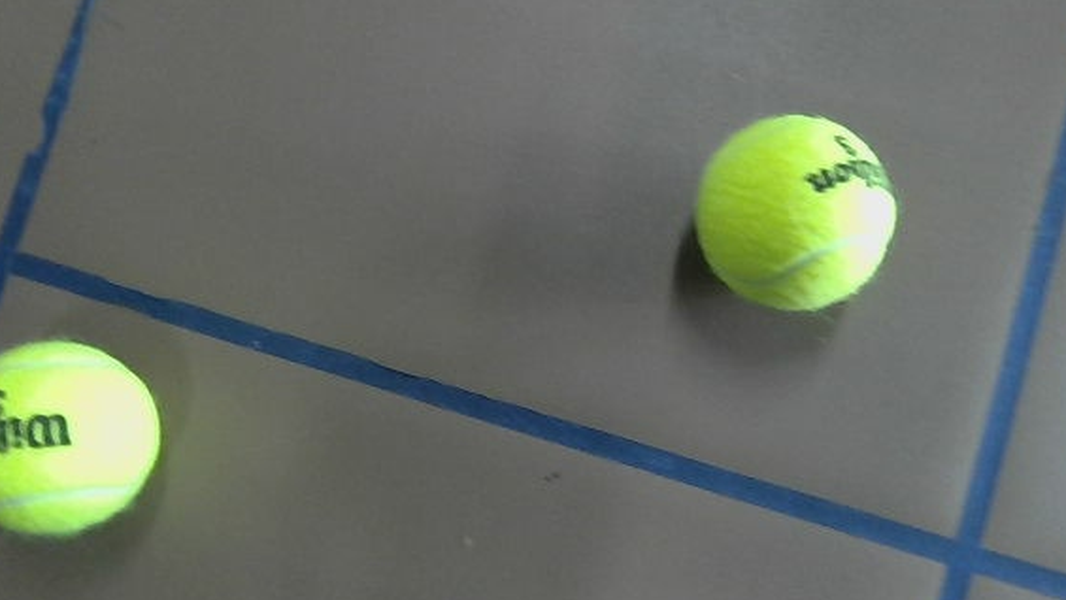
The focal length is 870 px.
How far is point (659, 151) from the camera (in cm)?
35.3
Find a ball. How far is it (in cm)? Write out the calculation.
Pixel: (797, 202)
Endpoints: (697, 213), (895, 213)
Size in pixels = 895 - 697 = 198 px
Real size ≈ 6.6 cm
Depth = focal length · real size / size in pixels = 870 · 6.6 / 198 = 29.0 cm
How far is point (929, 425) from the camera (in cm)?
33.9
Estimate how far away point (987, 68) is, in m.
0.349
